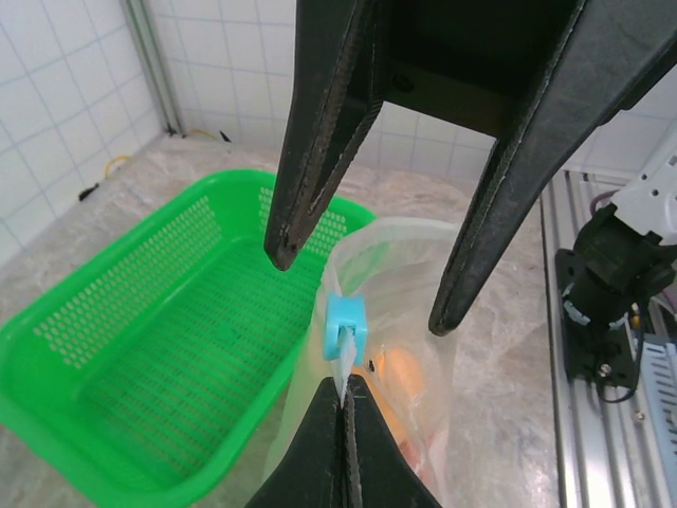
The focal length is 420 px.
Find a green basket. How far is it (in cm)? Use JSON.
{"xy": [144, 369], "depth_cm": 45.4}
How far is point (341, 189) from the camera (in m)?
0.686
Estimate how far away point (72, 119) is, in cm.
66.1
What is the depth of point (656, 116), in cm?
62.3
